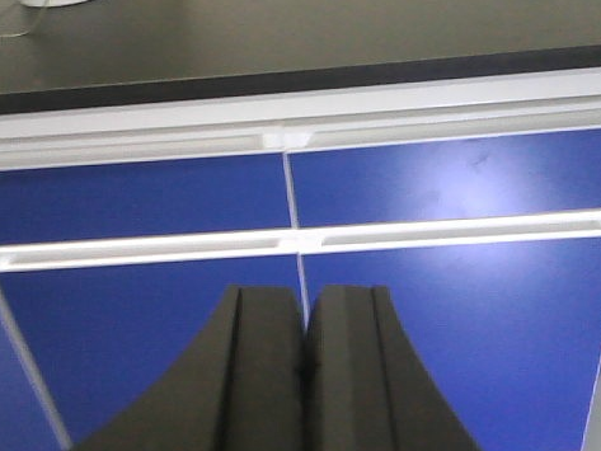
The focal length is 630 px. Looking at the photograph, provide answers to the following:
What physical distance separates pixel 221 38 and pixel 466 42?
9.83 inches

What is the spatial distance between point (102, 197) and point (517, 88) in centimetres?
43.5

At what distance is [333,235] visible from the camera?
2.336 feet

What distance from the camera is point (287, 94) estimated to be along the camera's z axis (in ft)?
1.900

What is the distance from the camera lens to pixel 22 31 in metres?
0.732

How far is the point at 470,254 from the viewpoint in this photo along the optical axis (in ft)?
2.367

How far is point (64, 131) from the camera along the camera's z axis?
2.026ft

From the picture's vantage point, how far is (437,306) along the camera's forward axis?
0.777 meters

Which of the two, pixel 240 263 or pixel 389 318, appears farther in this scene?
pixel 240 263

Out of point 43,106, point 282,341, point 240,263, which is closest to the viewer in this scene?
point 282,341

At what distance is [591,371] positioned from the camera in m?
0.851

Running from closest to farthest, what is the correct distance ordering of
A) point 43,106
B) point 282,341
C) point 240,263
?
point 282,341 → point 43,106 → point 240,263

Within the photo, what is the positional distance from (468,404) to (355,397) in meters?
0.841

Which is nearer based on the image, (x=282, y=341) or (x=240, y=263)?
(x=282, y=341)

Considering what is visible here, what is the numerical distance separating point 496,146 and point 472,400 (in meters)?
0.389

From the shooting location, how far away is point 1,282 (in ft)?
2.477

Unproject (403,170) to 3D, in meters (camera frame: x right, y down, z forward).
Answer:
(0.107, -0.057, 0.653)

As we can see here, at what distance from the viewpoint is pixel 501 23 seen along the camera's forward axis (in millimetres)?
601

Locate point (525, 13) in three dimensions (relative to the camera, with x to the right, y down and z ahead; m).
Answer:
(0.226, -0.213, 0.617)

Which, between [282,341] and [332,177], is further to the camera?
[332,177]

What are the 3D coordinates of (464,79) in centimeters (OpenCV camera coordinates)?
(14.9, -13.3, 56.3)

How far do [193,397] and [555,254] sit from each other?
2.307 feet

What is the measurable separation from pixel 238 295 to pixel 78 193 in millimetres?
608
